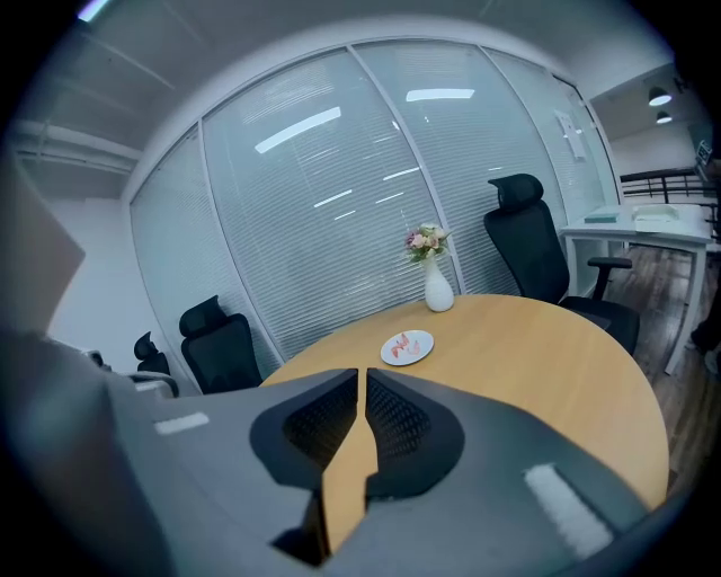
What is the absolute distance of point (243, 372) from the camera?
76.4 centimetres

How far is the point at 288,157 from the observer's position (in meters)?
0.715

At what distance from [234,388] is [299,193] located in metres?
1.118

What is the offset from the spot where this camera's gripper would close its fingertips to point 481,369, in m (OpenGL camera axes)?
(0.253, -0.118, -0.183)

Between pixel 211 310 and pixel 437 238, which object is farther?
pixel 211 310

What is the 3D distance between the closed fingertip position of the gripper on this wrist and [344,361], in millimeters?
466

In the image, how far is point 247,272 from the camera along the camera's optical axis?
84.0 centimetres

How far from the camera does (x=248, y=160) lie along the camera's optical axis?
714 millimetres

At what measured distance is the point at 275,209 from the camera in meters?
0.773

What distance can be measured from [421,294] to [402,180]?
0.573 metres

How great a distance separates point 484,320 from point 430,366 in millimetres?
222

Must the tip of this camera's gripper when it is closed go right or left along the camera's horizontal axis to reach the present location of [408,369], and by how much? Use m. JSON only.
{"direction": "right", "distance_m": 0.120}

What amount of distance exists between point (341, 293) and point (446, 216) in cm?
65.1

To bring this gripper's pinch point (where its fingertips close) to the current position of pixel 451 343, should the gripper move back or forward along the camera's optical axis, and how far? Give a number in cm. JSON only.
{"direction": "forward", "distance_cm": 30.3}

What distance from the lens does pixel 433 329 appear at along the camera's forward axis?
19.84 inches

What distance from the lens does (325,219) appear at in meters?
0.781

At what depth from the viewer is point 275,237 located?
0.802m

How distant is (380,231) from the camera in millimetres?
787

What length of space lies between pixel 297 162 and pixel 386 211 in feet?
1.715

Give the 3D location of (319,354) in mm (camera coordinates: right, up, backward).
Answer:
(-170, -268, -632)

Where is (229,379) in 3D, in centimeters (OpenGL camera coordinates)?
(-75.7, -52.7, -74.8)

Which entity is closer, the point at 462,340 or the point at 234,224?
the point at 462,340

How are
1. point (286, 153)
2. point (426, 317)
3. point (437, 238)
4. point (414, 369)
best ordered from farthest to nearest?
point (286, 153) → point (426, 317) → point (437, 238) → point (414, 369)

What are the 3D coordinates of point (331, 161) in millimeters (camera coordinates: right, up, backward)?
(-152, 616, -721)

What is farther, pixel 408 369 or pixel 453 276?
pixel 453 276

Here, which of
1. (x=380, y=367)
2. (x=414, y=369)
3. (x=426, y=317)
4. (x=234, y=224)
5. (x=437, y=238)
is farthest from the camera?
(x=234, y=224)

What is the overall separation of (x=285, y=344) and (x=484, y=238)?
1262 millimetres
